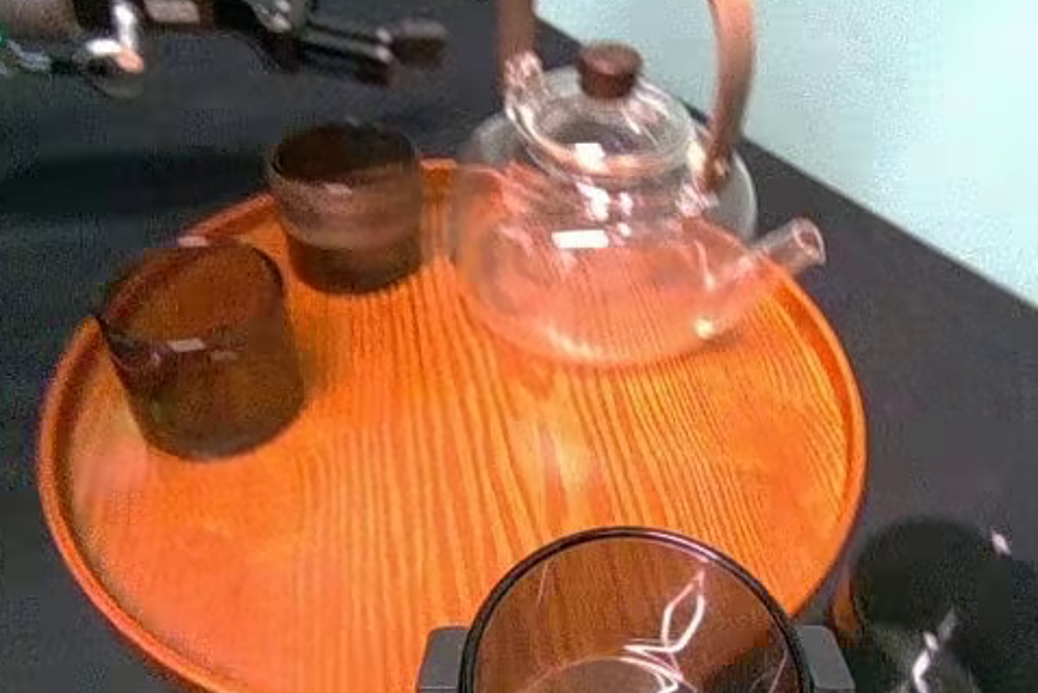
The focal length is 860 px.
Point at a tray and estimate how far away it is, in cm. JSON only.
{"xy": [283, 576], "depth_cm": 29.6}
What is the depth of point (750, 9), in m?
0.30
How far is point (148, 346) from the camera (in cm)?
28.8
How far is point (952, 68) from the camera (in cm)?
45.2
